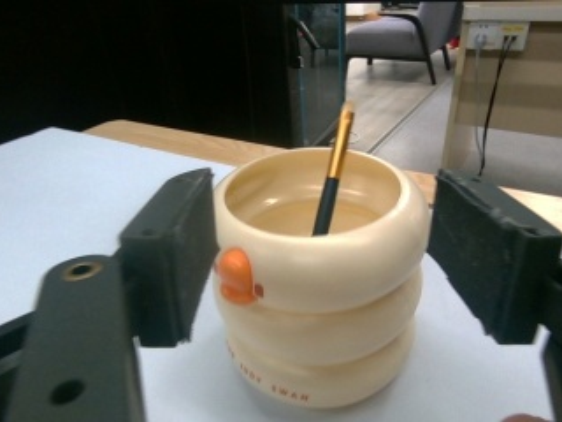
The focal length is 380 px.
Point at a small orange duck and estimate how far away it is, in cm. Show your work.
Location: (234, 273)
Opposite edges: (229, 250), (242, 303)
Size in pixels = √((242 − 229)² + (303 − 250)²) = 55 px
Real size ≈ 2.0 cm
Depth = focal length × real size ÷ size in pixels = 380 × 2.0 ÷ 55 = 13.8 cm
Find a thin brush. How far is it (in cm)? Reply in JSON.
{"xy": [332, 173], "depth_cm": 18.8}
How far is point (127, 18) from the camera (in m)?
1.33
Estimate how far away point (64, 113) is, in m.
1.21
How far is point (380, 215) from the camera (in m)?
0.19
